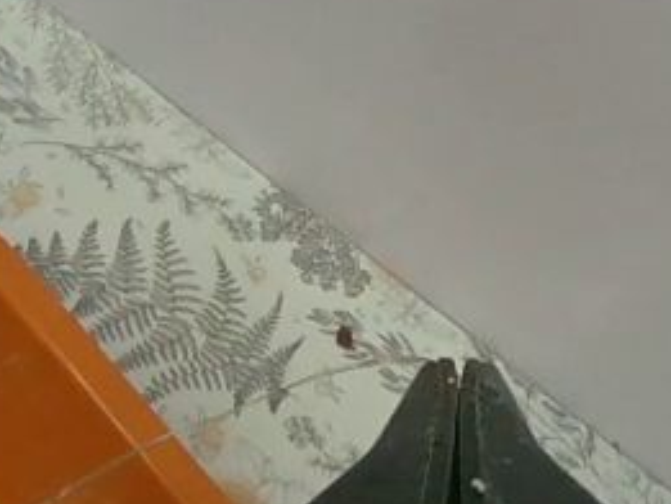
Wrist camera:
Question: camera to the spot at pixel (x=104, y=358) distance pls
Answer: 0.385 m

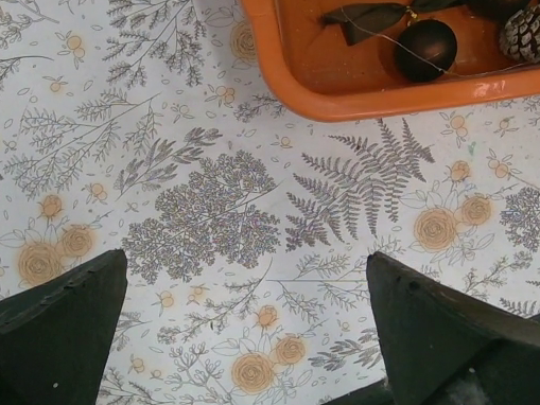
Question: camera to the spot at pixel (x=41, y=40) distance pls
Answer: 0.353 m

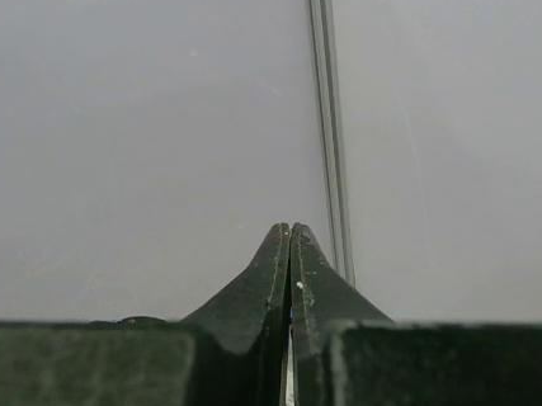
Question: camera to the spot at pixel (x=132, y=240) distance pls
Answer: 0.793 m

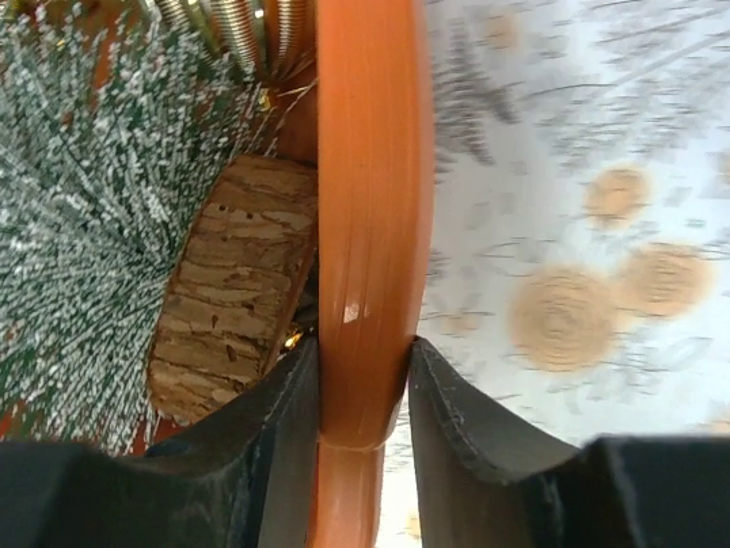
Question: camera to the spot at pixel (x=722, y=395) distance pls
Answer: 0.210 m

